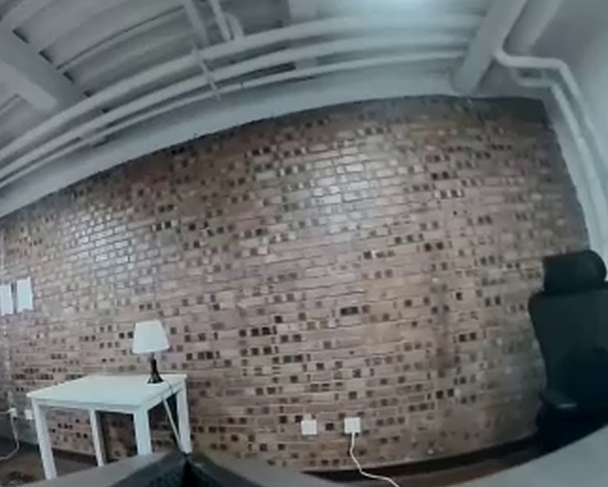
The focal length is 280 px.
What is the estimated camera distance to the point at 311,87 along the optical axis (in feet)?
6.207

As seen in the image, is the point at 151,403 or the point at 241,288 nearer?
the point at 151,403

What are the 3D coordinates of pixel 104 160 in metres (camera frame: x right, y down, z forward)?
(-1.373, -0.686, 1.727)

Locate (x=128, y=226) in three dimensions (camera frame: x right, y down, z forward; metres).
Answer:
(-1.126, -0.157, 1.646)

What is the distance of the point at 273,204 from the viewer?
1720mm

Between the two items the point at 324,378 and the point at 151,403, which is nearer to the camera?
the point at 151,403

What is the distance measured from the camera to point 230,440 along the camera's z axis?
139.7cm

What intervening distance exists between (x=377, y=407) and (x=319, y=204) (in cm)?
118.4

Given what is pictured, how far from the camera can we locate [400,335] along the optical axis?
5.239ft

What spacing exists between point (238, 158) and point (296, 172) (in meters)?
0.367

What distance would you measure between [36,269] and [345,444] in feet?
8.373

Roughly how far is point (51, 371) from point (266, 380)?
5.451 feet

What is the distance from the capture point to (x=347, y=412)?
148.2 centimetres

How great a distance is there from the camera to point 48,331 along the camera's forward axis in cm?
144.4

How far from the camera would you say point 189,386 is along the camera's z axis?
4.792ft

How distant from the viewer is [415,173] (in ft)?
5.895

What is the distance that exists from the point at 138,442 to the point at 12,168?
2158 millimetres

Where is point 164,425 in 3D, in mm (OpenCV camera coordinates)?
(-801, 1148, 1380)

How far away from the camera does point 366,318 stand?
1609mm

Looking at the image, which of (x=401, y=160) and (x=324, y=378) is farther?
(x=401, y=160)

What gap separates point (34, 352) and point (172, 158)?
6.165 ft
